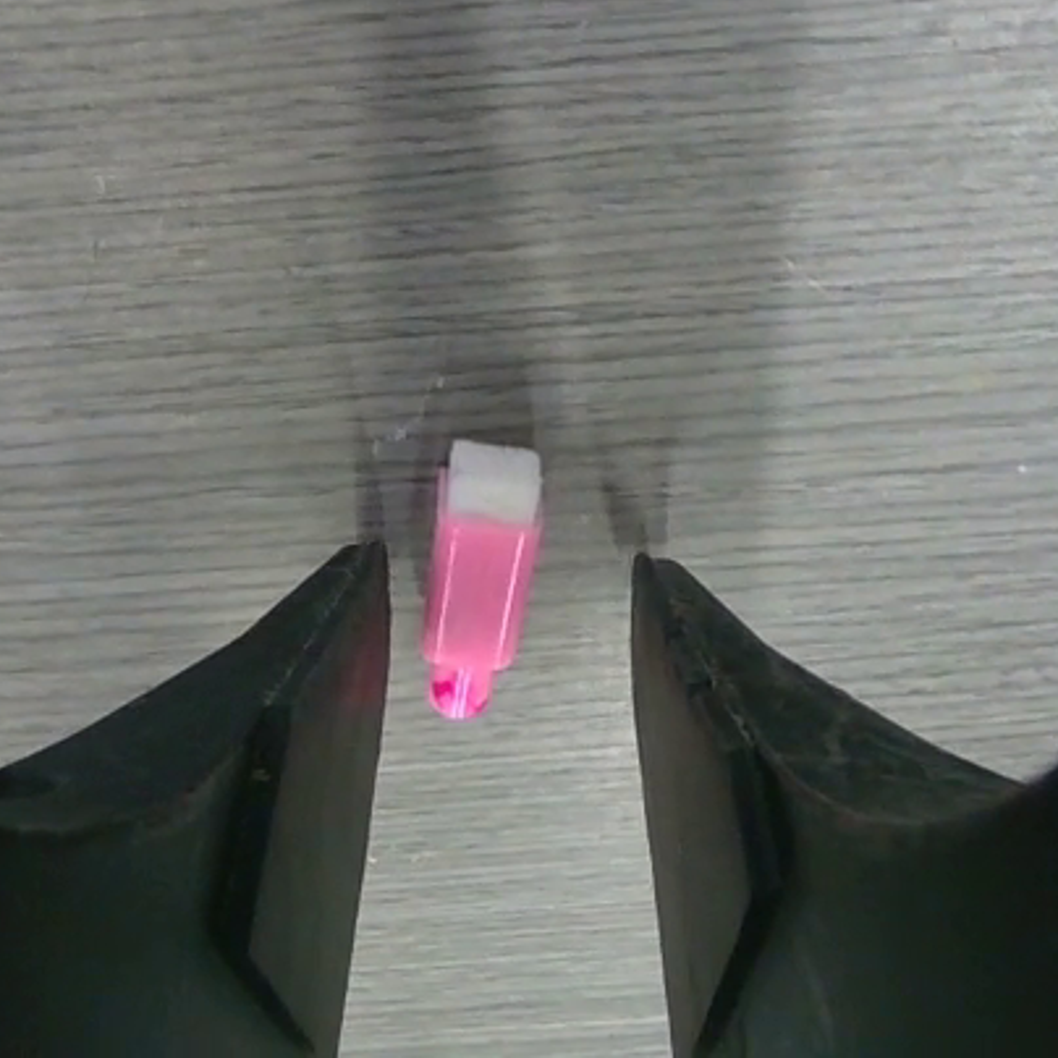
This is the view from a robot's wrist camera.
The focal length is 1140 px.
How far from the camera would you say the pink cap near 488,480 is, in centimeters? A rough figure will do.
14
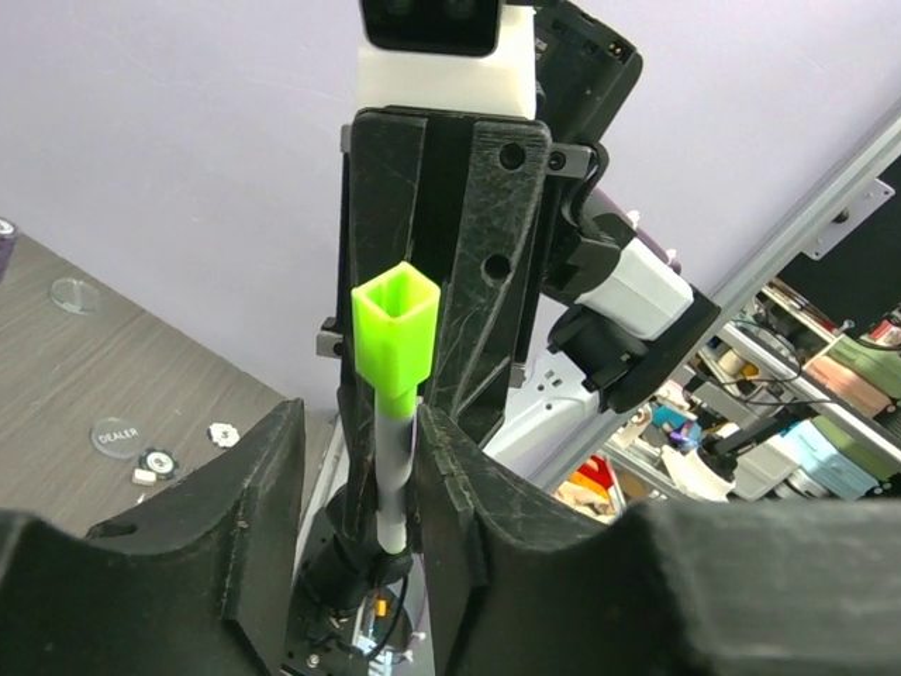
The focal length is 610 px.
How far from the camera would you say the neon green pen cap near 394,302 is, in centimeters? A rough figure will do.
12
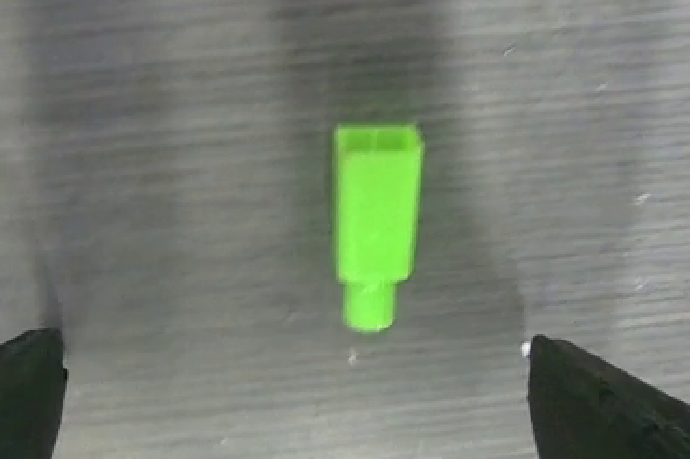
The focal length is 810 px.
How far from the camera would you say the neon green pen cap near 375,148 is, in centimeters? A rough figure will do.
13
